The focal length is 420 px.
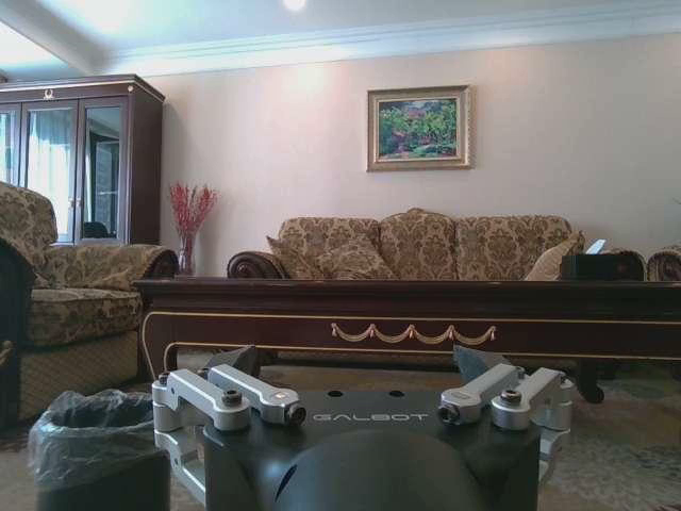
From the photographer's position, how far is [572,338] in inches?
41.88

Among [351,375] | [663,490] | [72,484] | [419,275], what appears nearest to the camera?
[72,484]

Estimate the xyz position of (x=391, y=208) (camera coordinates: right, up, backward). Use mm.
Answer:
(425, 384, -3191)

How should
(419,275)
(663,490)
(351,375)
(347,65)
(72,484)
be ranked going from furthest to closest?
(347,65) → (419,275) → (351,375) → (663,490) → (72,484)

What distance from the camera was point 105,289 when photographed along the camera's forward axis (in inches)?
72.31

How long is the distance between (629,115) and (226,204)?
3090mm

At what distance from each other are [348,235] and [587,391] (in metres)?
1.703

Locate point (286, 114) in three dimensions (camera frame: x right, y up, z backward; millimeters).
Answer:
(-395, 1164, -3355)

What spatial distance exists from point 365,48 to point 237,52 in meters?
1.065

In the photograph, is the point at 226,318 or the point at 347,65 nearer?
the point at 226,318

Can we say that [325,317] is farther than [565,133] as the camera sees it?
No

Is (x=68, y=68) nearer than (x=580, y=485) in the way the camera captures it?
No

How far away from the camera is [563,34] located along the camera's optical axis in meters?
3.035

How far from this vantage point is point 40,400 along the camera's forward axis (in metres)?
1.373

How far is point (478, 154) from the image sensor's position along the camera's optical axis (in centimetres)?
310.1

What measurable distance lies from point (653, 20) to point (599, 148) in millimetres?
974

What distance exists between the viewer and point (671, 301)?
1.022 m

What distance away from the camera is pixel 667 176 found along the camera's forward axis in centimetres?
287.5

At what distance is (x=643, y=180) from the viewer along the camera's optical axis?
114.19 inches

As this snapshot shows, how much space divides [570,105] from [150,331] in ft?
10.408

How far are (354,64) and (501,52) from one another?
3.658 ft

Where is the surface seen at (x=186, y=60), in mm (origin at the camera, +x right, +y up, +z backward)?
(-1267, 1687, -3507)

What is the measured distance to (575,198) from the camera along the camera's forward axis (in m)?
2.973
